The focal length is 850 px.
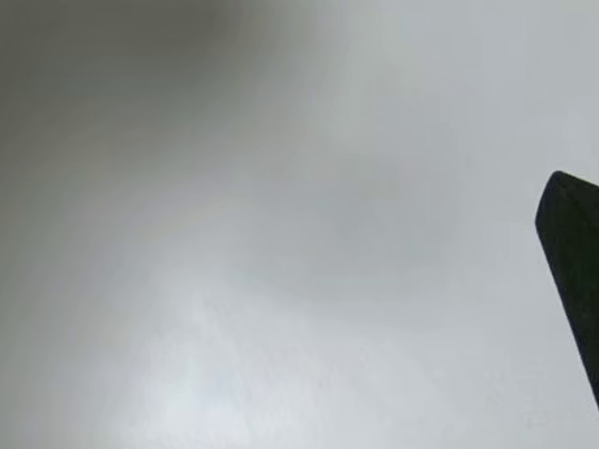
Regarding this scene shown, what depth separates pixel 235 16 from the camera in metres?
0.27

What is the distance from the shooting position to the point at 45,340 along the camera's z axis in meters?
0.27

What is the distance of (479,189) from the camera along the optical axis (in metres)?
0.29

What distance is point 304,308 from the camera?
0.28 meters

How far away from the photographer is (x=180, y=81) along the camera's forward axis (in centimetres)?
27.0

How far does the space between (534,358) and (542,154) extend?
0.07 metres

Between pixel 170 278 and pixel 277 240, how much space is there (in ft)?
0.12

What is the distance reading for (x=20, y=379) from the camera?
0.27m

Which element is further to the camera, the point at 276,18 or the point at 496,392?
the point at 496,392

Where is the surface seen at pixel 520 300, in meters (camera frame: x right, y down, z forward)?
(0.072, 0.026, 0.298)

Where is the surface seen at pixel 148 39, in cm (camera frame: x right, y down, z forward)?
(-4.9, -5.9, 26.7)

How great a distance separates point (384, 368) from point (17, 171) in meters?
0.14

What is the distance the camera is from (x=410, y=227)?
0.29 metres

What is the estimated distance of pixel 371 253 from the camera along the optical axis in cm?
28.7

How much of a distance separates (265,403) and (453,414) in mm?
64

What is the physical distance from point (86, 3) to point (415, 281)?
0.460 feet

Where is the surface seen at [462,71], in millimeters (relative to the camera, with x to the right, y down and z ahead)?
(51, -50, 288)

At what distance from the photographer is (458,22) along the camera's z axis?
0.29 m

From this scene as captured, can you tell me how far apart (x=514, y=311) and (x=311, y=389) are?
73mm

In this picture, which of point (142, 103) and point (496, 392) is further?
point (496, 392)
